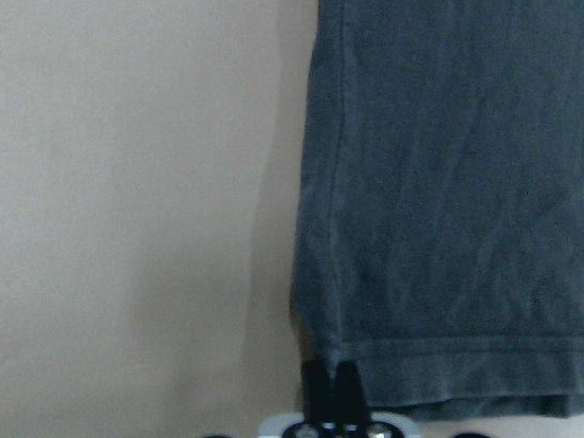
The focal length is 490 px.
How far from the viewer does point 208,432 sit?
0.551 ft

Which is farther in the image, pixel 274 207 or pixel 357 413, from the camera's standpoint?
pixel 274 207

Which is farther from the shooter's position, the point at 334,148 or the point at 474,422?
the point at 474,422

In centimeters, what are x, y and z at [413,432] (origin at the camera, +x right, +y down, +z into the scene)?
(2.8, 4.9, 11.5)

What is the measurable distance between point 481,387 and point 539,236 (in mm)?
69

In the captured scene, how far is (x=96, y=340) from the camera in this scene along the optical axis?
159 mm

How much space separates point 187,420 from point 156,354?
25 mm

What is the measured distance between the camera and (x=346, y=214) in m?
0.183

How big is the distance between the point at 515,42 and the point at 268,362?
0.175 m

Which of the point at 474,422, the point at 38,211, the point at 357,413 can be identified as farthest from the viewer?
the point at 474,422

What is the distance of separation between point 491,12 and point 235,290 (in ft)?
0.537

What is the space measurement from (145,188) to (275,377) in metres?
0.081

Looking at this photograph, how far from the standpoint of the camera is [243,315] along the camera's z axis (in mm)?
176

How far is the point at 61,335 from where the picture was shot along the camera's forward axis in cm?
15.6

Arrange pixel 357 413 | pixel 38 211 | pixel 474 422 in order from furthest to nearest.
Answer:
pixel 474 422
pixel 38 211
pixel 357 413

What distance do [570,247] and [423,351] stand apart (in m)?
0.086

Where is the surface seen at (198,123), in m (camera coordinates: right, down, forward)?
(-0.034, -0.034, 0.176)

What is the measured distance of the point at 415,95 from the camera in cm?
19.8

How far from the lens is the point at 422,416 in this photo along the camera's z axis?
0.186 meters

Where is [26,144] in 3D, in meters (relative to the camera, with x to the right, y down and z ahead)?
(-0.085, -0.024, 0.157)

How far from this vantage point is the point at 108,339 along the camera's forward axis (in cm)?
16.0

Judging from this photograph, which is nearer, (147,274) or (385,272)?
(147,274)

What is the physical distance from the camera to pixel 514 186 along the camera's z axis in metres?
0.210
